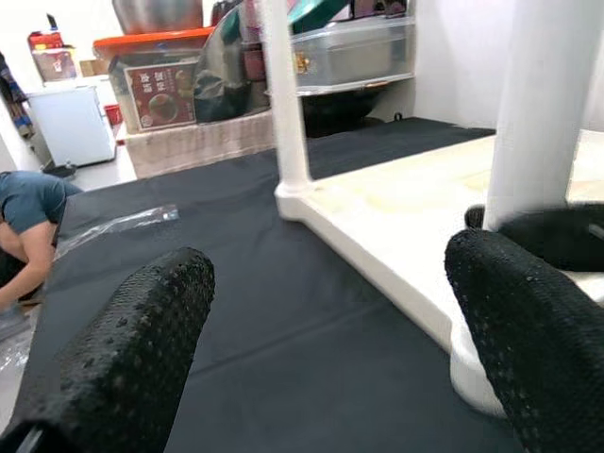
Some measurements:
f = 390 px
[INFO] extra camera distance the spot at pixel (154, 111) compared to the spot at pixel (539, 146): 36.3 inches
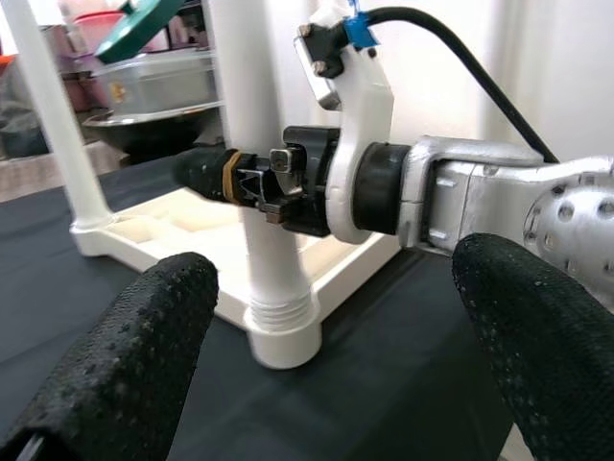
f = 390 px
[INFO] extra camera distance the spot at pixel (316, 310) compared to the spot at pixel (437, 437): 2.4 inches
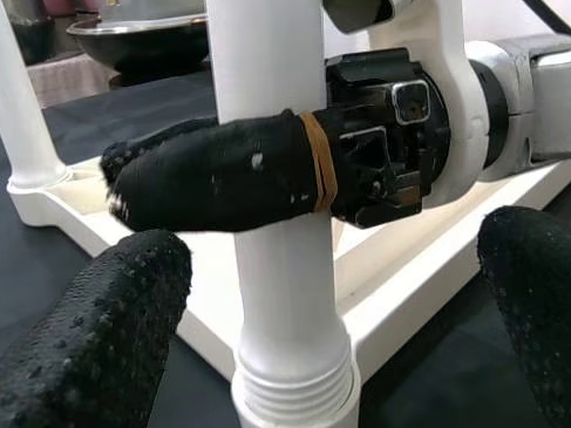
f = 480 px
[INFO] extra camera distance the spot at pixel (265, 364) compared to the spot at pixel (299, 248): 0.9 inches
